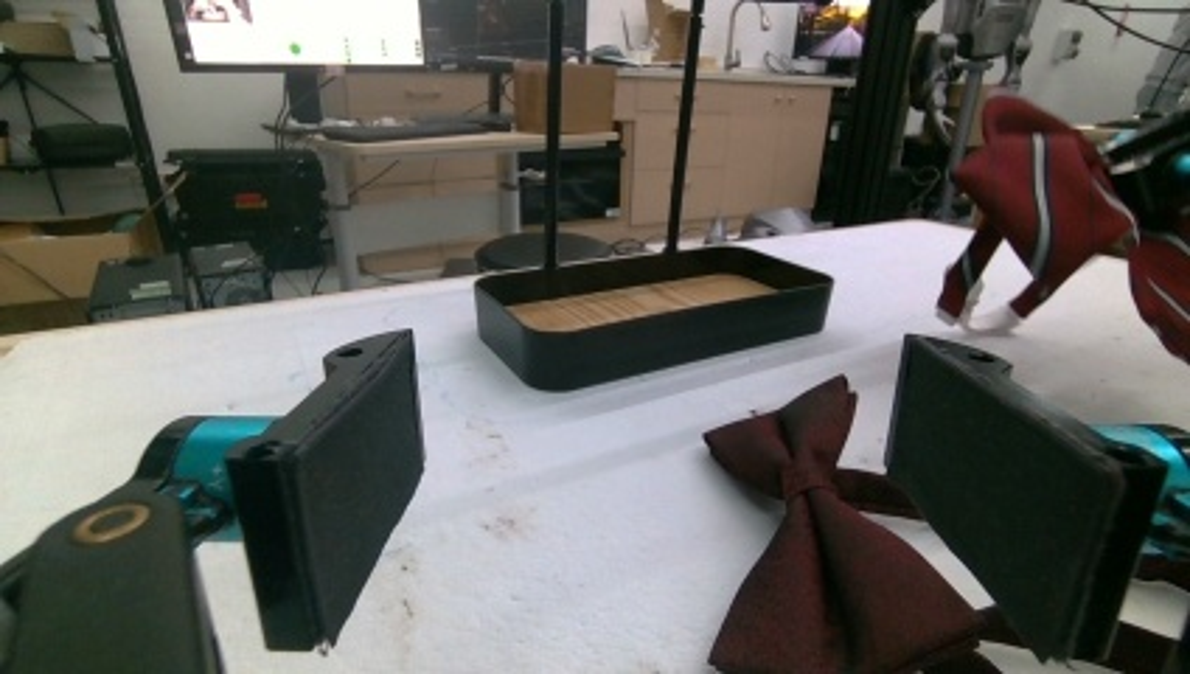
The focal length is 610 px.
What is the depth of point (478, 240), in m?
2.14
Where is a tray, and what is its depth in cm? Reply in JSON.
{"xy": [585, 341], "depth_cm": 28.3}
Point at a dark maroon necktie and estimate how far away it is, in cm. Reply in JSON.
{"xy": [846, 608], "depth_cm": 14.5}
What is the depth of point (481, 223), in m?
2.09
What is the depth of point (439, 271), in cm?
216.2
